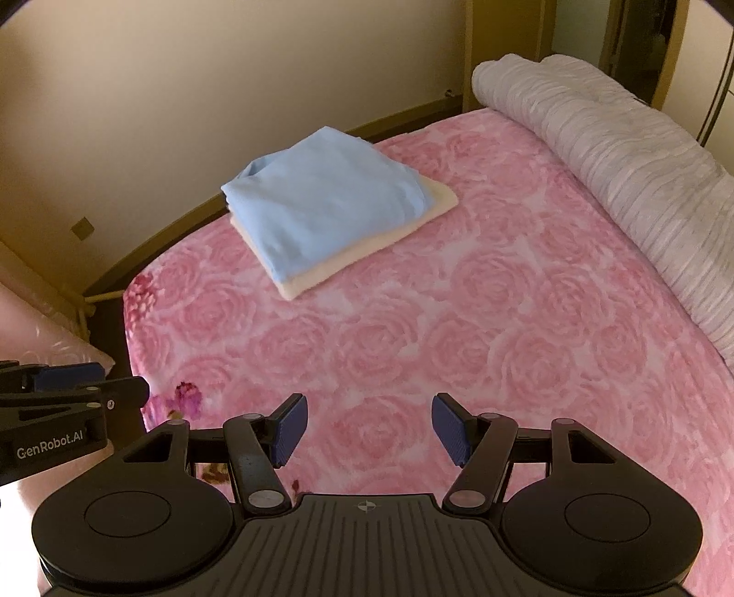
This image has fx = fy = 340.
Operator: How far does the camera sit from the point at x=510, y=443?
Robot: 8 cm
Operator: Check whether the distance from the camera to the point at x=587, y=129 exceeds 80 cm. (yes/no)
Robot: no
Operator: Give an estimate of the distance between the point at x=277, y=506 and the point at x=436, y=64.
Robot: 185 cm
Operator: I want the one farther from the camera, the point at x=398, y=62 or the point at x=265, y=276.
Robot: the point at x=398, y=62
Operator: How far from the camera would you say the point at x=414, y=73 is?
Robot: 135 cm
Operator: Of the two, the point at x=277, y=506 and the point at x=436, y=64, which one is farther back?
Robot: the point at x=436, y=64
